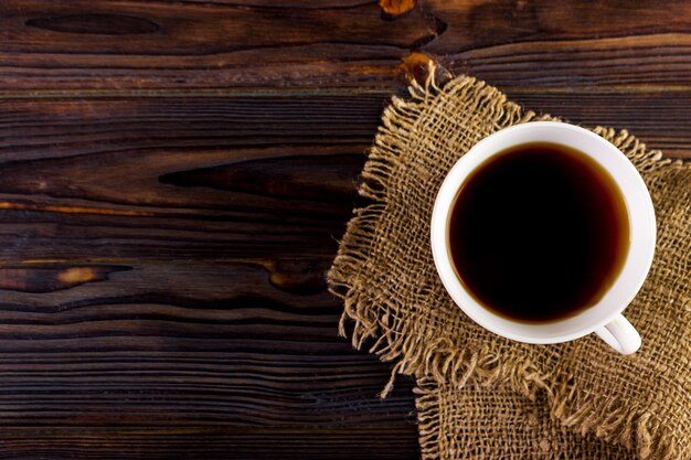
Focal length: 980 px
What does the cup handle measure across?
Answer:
1.2 centimetres.
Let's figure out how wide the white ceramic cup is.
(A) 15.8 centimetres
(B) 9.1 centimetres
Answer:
B
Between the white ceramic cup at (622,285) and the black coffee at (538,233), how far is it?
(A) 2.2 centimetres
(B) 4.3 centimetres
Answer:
B
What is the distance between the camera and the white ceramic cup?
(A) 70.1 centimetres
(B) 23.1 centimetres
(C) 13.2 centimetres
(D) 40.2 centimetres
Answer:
D
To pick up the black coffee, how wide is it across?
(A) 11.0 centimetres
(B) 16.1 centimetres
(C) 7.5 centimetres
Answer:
C
